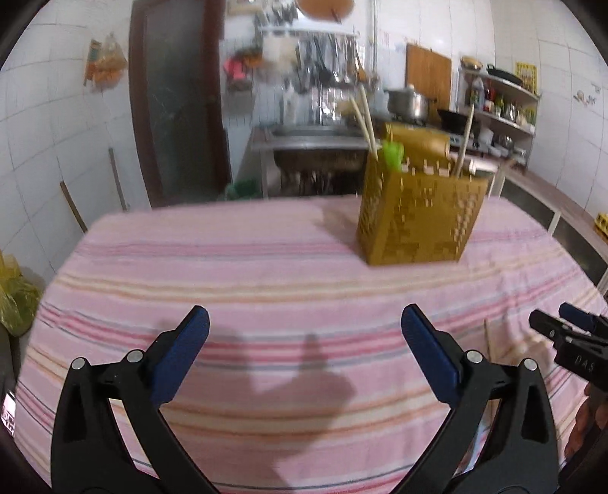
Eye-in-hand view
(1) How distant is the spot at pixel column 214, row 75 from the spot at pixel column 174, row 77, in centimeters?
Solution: 27.2
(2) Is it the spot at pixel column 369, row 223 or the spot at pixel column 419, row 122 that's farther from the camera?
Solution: spot at pixel column 419, row 122
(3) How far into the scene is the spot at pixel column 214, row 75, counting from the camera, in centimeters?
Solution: 107.2
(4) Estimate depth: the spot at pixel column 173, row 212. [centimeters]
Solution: 37.8
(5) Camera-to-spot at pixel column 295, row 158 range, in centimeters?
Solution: 100.5
